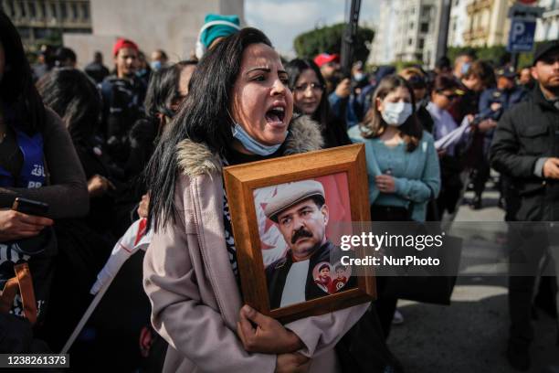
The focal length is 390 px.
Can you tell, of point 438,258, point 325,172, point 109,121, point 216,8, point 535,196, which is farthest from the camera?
point 216,8

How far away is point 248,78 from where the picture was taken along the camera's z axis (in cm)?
133

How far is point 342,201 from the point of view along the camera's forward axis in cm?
122

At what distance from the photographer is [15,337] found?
51.1 inches

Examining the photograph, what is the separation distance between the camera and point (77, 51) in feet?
35.1

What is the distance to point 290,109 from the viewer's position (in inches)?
54.7

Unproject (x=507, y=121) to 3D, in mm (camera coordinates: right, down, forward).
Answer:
(1658, -475, 2863)

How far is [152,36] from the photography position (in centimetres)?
1063

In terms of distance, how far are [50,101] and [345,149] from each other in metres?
2.14

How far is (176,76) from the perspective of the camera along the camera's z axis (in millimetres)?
2455

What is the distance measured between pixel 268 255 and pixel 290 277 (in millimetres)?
101

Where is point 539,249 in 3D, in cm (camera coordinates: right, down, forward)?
(181, 44, 275)

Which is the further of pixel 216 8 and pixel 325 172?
pixel 216 8

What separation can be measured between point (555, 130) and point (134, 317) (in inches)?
112

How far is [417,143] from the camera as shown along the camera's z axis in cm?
262

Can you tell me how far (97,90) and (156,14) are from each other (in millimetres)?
8927

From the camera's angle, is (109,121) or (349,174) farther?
(109,121)

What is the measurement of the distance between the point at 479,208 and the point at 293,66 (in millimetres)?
4761

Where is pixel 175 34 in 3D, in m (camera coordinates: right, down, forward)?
(-2.82, -4.14, 10.72)

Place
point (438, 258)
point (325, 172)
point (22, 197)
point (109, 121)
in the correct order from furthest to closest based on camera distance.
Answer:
point (109, 121) > point (438, 258) > point (22, 197) > point (325, 172)

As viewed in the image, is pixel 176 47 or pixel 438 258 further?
pixel 176 47

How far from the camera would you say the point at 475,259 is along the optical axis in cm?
416

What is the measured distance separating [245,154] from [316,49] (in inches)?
2710
